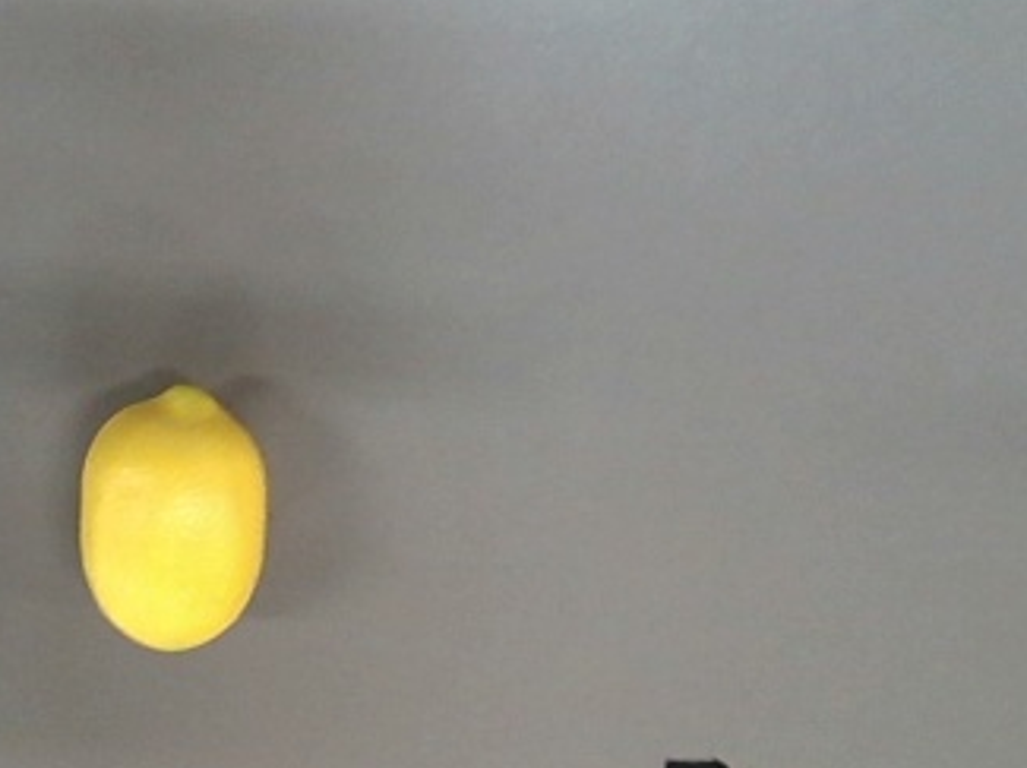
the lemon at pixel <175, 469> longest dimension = 9.0 centimetres
